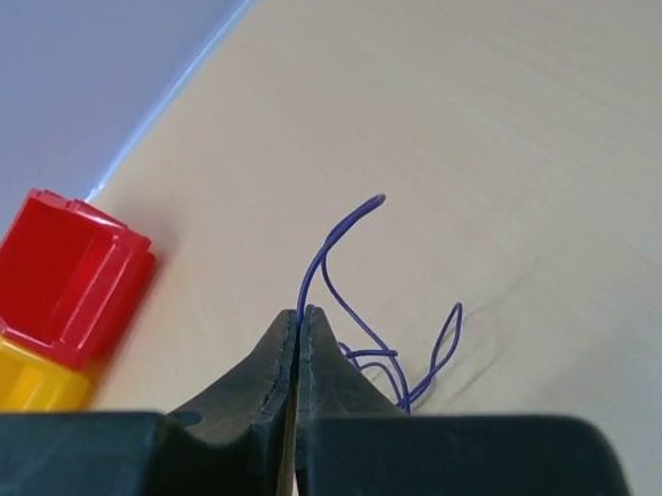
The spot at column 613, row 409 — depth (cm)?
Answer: Roughly 19.4 centimetres
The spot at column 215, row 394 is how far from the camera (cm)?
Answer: Roughly 8.6 centimetres
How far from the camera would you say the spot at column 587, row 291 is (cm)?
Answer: Roughly 21.9 centimetres
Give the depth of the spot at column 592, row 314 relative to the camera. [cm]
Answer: Roughly 21.3 centimetres
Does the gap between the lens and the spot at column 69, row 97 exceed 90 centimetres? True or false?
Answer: False
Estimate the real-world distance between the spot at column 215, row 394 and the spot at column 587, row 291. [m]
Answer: Roughly 0.183 metres
